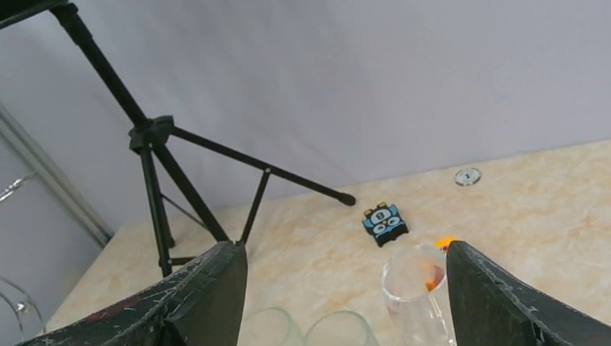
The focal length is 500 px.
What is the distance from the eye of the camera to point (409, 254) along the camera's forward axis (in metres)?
0.408

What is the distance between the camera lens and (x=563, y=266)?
53.6 cm

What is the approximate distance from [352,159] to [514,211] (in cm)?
27.9

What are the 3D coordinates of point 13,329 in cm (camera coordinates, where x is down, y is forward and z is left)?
(27.3, 90.0, 50.4)

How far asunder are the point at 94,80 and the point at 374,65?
0.474 m

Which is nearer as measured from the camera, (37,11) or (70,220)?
(37,11)

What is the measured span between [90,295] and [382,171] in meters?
0.563

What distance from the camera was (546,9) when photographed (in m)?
0.594

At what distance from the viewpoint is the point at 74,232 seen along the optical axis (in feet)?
3.443

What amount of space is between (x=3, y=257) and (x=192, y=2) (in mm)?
571

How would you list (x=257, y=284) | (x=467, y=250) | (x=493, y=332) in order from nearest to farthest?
(x=493, y=332), (x=467, y=250), (x=257, y=284)

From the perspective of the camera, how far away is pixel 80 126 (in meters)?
0.934

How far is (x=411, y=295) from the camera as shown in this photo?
0.407m

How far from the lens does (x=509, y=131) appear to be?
70.6cm

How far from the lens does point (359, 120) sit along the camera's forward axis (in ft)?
2.519

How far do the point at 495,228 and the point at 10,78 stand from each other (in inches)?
33.04

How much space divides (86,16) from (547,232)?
28.87 inches

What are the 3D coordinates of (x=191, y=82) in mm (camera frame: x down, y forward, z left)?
(-143, 812, 179)

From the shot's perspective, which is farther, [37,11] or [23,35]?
[23,35]

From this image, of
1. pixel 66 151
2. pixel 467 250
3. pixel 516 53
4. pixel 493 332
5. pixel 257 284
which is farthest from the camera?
pixel 66 151

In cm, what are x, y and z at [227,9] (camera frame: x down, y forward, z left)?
(-23.1, 71.8, 10.8)

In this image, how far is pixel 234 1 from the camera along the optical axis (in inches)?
27.91

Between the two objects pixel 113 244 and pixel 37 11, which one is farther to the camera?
pixel 113 244
